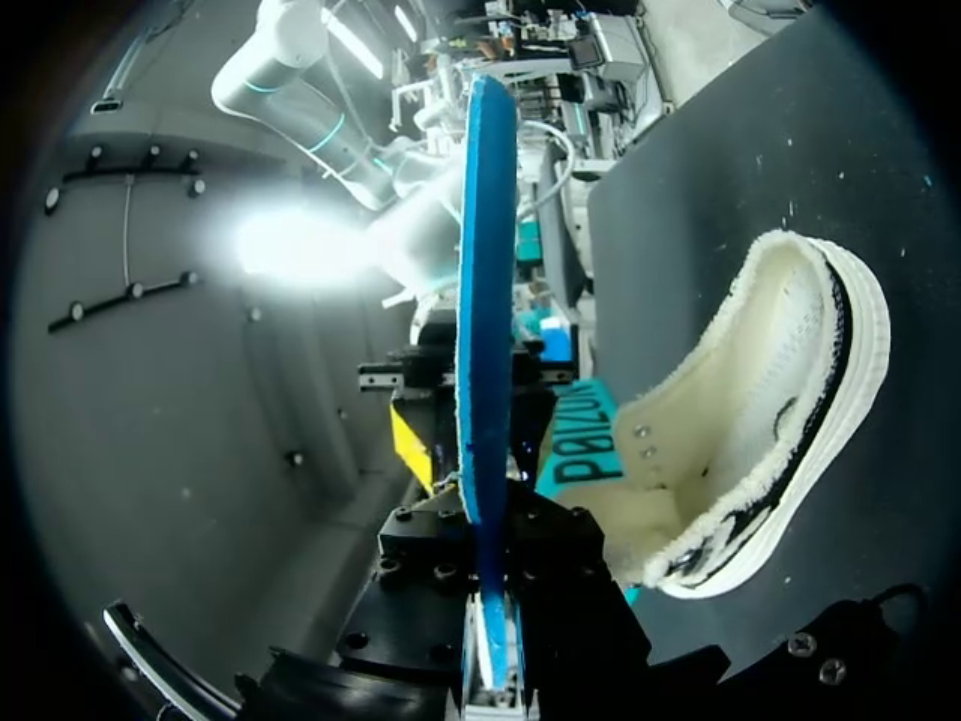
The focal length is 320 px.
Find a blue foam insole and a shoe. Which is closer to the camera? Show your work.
Blue foam insole: pixel (485, 341), depth ~ 6.6 cm
Shoe: pixel (726, 446), depth ~ 16.9 cm
Compare the depths: 6.6 < 16.9
Closer to the camera: blue foam insole
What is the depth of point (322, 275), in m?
3.069
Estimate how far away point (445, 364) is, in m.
0.194
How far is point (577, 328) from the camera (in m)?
1.313
